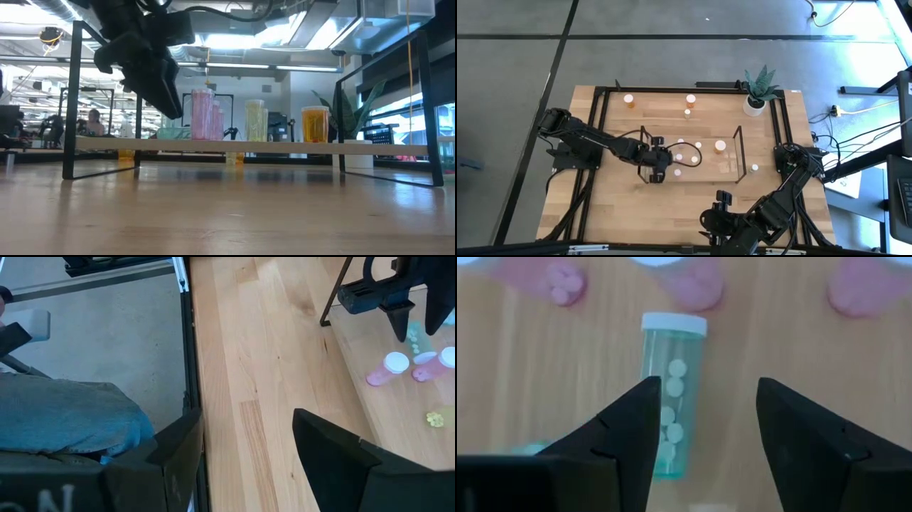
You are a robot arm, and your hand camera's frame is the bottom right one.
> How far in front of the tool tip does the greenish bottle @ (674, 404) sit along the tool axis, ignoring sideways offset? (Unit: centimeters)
about 1.6 cm
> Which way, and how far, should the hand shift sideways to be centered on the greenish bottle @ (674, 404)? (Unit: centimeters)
left by 1.2 cm
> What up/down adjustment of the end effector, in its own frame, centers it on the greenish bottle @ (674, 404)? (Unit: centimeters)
down by 1.4 cm
